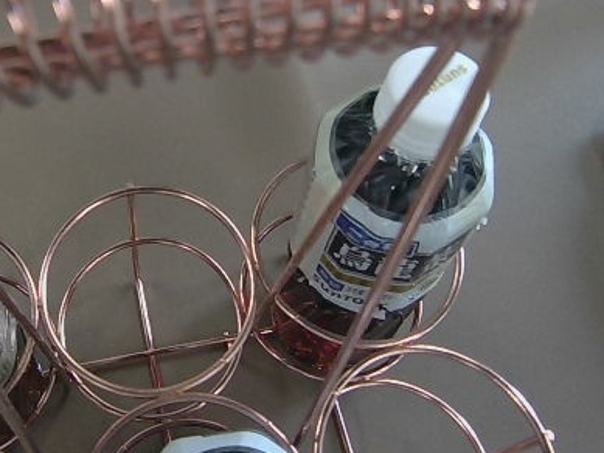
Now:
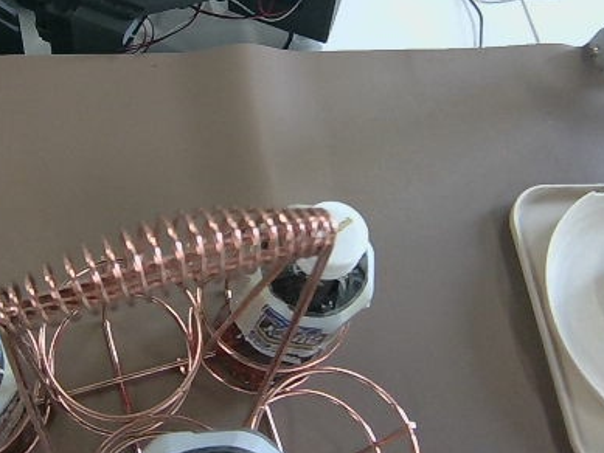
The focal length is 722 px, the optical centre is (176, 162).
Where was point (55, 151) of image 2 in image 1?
[54, 96]
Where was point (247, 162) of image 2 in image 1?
[287, 96]
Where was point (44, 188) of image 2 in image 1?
[43, 140]
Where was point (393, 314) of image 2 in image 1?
[484, 266]
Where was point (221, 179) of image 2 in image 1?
[257, 118]
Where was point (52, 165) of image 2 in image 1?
[51, 113]
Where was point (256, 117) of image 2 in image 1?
hidden
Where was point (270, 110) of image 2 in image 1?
hidden
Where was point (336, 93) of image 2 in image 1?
hidden
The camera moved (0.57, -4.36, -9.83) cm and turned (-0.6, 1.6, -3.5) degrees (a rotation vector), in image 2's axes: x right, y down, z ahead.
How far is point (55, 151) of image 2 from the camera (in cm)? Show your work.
Same point in image 1: (54, 96)
Lens distortion: small
With the camera's turn undone = (54, 96) rotated by (0.6, -1.6, 3.5) degrees = (38, 80)
Shift in y = 80 - 151 = -71 px
Pixels from centre = 80 - 162 = -82 px
Depth = (focal length * move down - pixels from centre * move ahead) / shift = (722 * (-4.36) - (-82) * (-9.83)) / (-71) = (-3147.92 - 806.06) / (-71) = -3953.98 / (-71) = 55.7 cm
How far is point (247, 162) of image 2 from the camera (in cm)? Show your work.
Same point in image 1: (287, 96)
Lens distortion: small
With the camera's turn undone = (287, 96) rotated by (0.6, -1.6, 3.5) degrees = (271, 95)
Shift in y = 95 - 162 = -67 px
Pixels from centre = 95 - 162 = -67 px
Depth = (focal length * move down - pixels from centre * move ahead) / shift = (722 * (-4.36) - (-67) * (-9.83)) / (-67) = (-3147.92 - 658.61) / (-67) = -3806.53 / (-67) = 56.8 cm
